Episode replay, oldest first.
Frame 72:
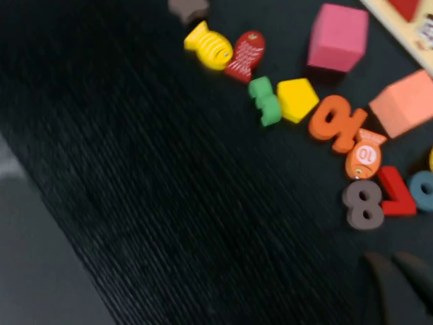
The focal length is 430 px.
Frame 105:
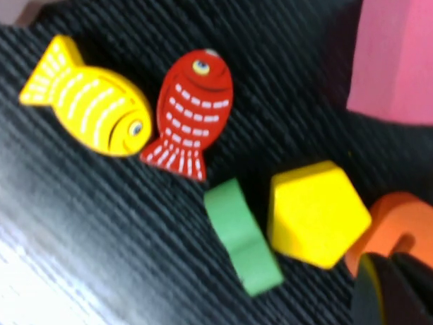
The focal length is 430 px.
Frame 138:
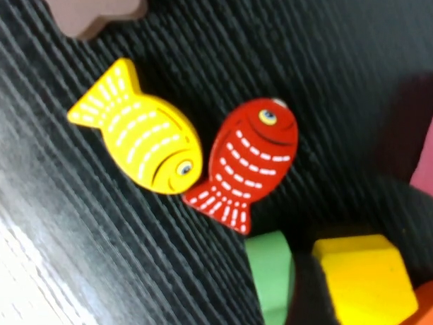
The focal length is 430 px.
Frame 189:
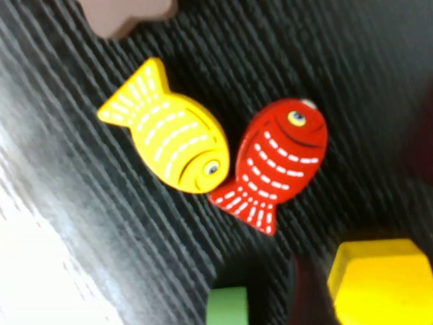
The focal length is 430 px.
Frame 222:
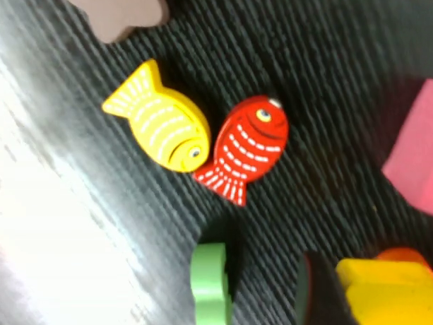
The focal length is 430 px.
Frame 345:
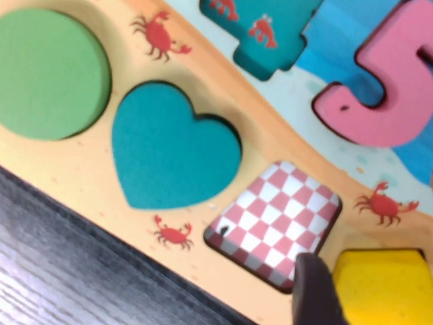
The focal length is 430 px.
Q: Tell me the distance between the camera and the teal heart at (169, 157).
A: Approximately 0.117 m.
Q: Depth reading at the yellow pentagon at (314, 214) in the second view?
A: Approximately 0.143 m.
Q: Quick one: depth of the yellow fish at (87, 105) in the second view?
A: Approximately 0.135 m.
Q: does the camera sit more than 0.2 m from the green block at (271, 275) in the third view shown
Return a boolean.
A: False
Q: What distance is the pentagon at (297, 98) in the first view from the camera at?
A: Approximately 0.345 m.
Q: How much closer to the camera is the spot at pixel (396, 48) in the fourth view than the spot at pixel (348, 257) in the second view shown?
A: 0.028 m.
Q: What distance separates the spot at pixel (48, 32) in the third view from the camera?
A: Approximately 0.128 m.
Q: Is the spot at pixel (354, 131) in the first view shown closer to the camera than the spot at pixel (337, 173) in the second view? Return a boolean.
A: False
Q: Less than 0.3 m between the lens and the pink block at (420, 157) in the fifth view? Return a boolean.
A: True
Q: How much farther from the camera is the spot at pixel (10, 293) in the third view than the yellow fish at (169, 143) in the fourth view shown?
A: 0.021 m.
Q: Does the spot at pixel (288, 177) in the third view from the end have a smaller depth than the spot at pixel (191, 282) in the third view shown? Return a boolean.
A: True
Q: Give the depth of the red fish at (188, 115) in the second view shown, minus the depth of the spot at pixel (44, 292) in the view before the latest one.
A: -0.062 m.
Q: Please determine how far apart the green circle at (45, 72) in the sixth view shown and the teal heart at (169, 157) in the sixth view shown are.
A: Approximately 0.040 m.
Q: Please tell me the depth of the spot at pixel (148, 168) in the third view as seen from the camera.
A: Approximately 0.126 m.
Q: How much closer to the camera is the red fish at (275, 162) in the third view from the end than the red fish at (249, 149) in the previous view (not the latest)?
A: 0.031 m.
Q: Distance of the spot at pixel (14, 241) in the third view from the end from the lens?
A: Approximately 0.145 m.
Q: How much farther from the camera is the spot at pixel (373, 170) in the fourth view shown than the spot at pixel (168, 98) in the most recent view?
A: 0.025 m.
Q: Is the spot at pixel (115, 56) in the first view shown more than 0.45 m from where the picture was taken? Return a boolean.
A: False
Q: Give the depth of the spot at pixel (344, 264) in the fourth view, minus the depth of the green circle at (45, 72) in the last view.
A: 0.020 m.
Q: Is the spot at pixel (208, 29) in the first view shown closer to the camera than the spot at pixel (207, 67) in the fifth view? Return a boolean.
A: False
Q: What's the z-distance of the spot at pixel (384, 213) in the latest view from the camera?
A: Approximately 0.123 m.
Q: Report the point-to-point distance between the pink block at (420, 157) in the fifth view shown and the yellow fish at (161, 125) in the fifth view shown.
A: Approximately 0.089 m.
